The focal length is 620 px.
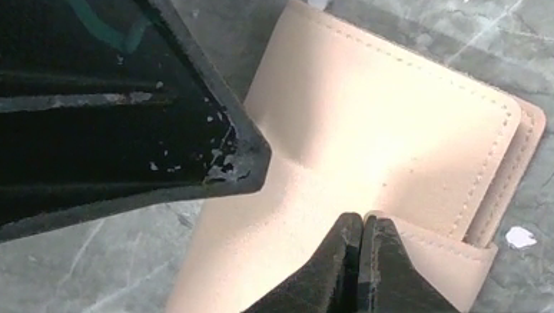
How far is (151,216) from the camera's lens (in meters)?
0.209

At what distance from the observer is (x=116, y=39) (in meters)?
0.123

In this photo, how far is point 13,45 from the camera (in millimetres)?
113

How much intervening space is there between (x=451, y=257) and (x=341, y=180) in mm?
37

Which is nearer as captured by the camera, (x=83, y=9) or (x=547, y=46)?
(x=83, y=9)

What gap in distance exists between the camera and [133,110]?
130 mm

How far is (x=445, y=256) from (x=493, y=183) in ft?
0.085

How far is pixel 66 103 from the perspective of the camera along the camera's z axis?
117 mm

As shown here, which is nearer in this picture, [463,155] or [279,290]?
[279,290]

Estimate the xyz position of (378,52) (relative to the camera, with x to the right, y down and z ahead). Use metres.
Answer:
(0.028, -0.028, 0.167)

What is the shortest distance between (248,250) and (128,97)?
0.073m

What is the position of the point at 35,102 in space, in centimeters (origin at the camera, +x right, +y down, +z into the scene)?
(-4.0, -0.9, 11.3)

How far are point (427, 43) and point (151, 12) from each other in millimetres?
86

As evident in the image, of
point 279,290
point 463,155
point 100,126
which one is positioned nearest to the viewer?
point 279,290

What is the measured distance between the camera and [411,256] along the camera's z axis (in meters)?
0.164

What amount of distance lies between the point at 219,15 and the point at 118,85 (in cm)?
7.4

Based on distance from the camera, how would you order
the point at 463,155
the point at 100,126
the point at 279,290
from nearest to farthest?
the point at 279,290, the point at 100,126, the point at 463,155

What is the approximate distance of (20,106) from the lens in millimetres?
111

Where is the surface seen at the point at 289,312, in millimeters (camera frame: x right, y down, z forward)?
(2, 22, 89)

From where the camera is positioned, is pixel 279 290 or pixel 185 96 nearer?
pixel 279 290

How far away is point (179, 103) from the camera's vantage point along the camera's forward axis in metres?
0.136

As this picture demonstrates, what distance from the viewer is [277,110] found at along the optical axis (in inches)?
7.07
